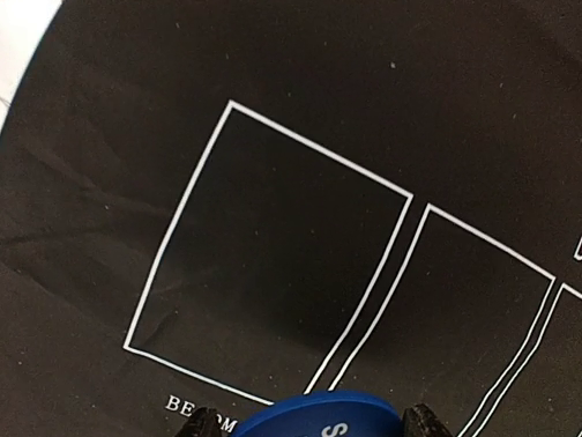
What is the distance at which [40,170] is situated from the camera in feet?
0.409

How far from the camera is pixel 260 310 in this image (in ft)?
0.443

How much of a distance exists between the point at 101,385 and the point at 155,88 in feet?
0.377

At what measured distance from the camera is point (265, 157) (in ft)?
0.426

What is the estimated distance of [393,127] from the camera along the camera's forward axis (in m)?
0.130

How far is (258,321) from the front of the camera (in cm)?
13.6

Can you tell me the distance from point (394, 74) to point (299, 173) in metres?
0.049

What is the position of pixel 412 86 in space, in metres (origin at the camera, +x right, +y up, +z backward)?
(0.043, 0.047, -0.129)

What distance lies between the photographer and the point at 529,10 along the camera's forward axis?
0.413 feet

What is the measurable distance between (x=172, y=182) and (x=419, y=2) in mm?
110

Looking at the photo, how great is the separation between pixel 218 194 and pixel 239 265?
0.025 meters

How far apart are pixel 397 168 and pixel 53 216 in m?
0.125

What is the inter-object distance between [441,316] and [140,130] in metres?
0.128

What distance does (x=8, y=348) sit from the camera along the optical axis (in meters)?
0.132

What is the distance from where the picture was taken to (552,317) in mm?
141

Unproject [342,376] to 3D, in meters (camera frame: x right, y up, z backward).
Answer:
(0.019, -0.059, -0.140)

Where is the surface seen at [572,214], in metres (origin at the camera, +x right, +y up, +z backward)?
(0.118, 0.002, -0.136)

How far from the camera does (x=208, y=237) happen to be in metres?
0.131
